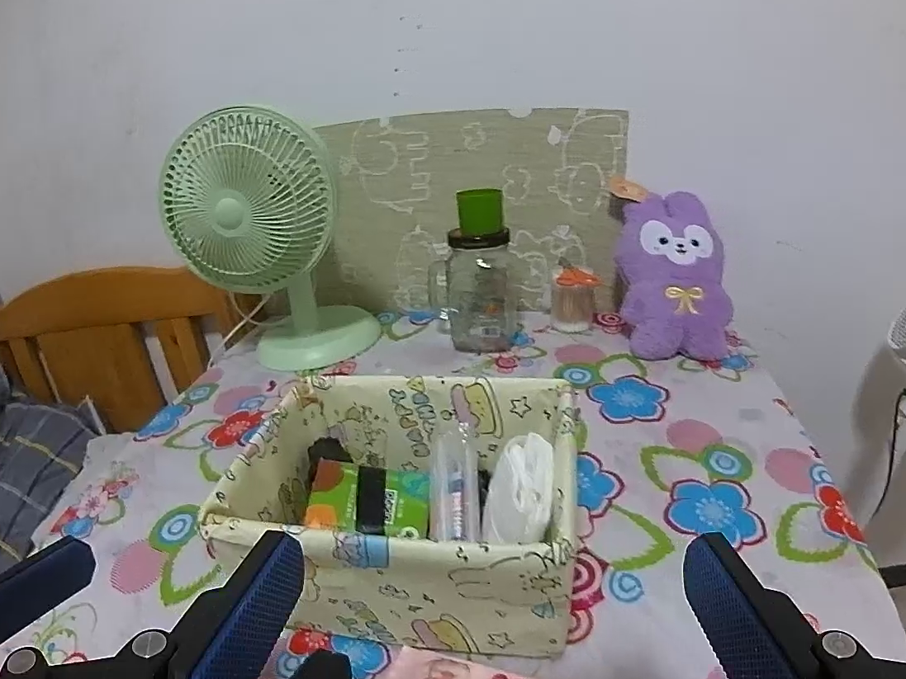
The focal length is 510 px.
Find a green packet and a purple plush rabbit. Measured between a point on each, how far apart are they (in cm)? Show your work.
Green packet: at (347, 497), depth ~ 29.1 cm
Purple plush rabbit: at (668, 251), depth ~ 55.1 cm
Gap across the image ~ 37.1 cm
Depth gap = 55.1 - 29.1 = 26.0 cm
Straight-line distance = sqrt(gap across the image**2 + depth gap**2) = sqrt(37.1**2 + 26.0**2) = 45.3 cm
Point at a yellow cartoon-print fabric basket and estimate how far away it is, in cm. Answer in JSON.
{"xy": [397, 590], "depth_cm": 23.7}
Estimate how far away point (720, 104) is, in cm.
53.5
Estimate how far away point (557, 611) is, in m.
0.234
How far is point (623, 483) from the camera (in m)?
0.391
